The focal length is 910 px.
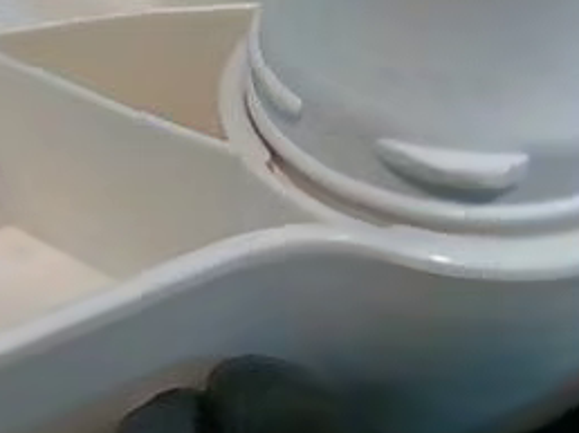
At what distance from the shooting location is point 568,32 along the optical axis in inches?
3.25

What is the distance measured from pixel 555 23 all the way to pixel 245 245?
0.03m

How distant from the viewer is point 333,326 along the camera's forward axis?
9.1 centimetres

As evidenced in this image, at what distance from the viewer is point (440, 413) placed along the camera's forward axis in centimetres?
10.3

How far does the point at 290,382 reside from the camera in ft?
0.25

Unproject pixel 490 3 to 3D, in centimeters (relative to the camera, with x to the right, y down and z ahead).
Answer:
(1.6, -1.7, 8.2)

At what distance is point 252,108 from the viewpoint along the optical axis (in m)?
0.10

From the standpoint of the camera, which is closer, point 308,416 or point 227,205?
point 308,416

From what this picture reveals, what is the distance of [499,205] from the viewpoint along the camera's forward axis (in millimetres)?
87

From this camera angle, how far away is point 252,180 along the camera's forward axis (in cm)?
9.6

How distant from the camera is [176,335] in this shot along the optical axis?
83 mm

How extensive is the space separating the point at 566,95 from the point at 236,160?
1.26 inches

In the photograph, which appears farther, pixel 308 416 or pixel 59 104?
pixel 59 104

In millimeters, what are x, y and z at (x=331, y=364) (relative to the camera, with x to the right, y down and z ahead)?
(4, 15, 95)

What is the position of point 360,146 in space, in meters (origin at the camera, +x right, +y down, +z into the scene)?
(0.006, -0.006, 0.088)

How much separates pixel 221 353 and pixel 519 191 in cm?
3.1

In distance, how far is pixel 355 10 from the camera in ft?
0.28
